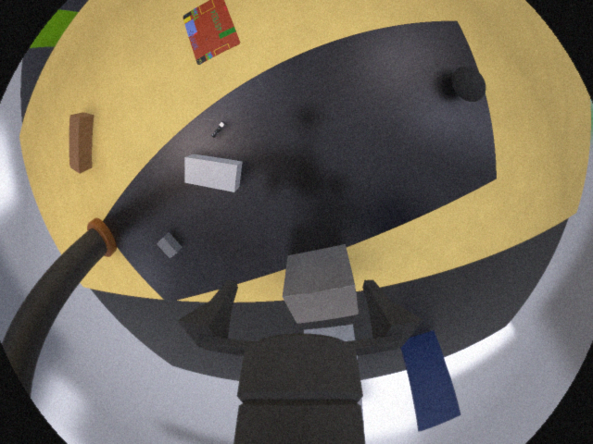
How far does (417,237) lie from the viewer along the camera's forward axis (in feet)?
0.814

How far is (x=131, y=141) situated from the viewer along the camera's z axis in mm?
196

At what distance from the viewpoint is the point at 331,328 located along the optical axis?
1839 mm

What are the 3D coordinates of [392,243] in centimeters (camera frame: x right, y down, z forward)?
(13.4, 3.1, 25.5)

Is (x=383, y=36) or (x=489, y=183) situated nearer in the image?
(x=383, y=36)

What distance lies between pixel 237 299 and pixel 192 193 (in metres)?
0.206

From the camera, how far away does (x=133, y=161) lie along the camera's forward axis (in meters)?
0.210

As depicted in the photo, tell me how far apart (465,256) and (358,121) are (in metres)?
0.305

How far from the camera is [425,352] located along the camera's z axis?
1763 mm

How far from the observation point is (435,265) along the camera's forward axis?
10.76 inches

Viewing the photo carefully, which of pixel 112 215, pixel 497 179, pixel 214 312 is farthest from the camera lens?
pixel 112 215

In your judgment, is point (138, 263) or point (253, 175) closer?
point (253, 175)

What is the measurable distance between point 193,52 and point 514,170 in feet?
1.611

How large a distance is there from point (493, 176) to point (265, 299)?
1.405ft

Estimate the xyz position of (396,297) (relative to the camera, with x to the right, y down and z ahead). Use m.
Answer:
(0.928, 0.704, 1.601)

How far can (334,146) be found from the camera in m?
0.197

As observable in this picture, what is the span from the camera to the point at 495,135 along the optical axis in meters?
0.160
